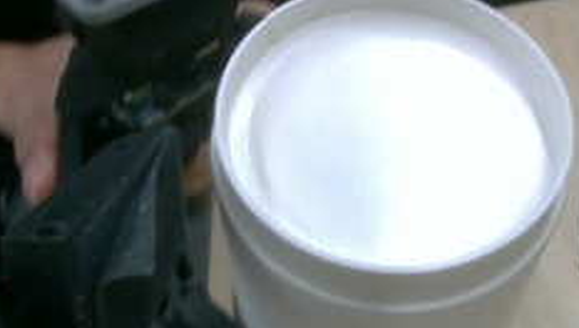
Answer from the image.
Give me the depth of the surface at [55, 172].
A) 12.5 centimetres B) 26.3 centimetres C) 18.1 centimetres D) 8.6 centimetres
C
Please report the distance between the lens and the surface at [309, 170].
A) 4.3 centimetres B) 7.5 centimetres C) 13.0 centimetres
C
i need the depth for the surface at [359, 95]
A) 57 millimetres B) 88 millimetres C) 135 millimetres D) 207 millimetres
C
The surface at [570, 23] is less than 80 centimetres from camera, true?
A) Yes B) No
A
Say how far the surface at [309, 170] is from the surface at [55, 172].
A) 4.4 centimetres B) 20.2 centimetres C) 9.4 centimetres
C
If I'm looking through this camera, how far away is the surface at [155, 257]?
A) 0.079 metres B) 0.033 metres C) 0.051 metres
A
